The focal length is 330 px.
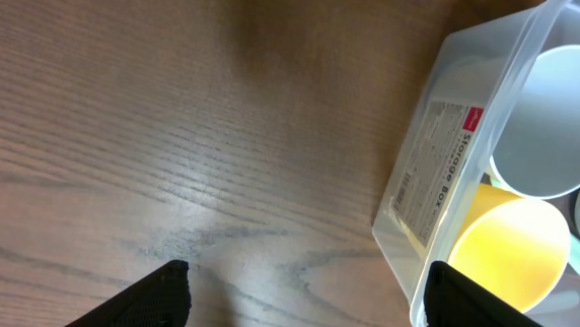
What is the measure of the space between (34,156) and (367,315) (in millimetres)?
279

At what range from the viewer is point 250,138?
0.759 feet

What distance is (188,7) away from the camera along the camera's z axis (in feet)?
0.670

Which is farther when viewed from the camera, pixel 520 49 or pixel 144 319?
pixel 520 49

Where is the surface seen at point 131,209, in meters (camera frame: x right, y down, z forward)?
(-0.111, 0.032, 0.235)

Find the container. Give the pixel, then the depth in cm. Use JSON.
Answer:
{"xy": [432, 172], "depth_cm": 18.7}

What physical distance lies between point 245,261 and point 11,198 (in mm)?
163

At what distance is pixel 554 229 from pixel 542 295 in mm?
41

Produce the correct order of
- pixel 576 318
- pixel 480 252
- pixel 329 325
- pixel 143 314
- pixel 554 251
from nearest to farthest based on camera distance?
1. pixel 143 314
2. pixel 554 251
3. pixel 480 252
4. pixel 329 325
5. pixel 576 318

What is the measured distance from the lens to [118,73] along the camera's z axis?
21.0 cm

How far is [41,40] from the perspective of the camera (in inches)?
7.88

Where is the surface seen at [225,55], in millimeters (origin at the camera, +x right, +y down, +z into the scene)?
(-41, -70, 214)

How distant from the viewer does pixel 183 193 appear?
236 mm

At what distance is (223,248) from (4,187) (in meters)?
0.148

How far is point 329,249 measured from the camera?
10.38 inches

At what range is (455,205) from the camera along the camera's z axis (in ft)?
0.514

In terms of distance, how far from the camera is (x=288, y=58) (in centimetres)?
21.9

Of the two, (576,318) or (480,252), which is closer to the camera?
(480,252)
